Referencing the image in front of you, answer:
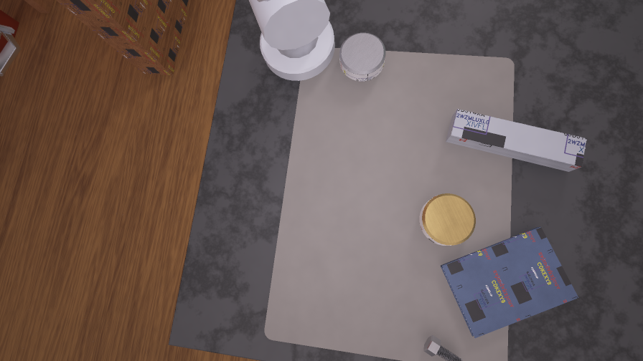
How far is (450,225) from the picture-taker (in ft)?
1.877

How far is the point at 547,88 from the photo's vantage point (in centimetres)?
63.9

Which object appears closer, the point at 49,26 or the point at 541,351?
the point at 541,351

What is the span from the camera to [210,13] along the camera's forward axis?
1.843m

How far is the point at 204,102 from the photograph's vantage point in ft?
5.721

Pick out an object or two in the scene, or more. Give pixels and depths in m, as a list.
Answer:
- book (508, 282): 0.567 m
- can (447, 220): 0.574 m
- bolt (438, 349): 0.547 m

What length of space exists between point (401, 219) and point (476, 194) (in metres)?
0.135

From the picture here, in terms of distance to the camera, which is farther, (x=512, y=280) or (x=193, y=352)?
(x=193, y=352)

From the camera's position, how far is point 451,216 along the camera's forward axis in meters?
0.575

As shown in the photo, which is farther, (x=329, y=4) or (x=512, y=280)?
(x=329, y=4)

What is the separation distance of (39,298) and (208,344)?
1525mm

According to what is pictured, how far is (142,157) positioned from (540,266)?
5.556 ft

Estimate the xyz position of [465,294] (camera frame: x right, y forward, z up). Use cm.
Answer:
(23.1, 57.0, -18.3)

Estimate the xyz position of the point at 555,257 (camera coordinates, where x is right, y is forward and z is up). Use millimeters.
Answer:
(375, 568, -124)

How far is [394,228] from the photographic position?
0.614m

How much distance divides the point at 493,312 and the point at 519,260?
9.4 centimetres

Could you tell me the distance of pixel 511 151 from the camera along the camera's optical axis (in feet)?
1.939

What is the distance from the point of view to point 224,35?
180.8cm
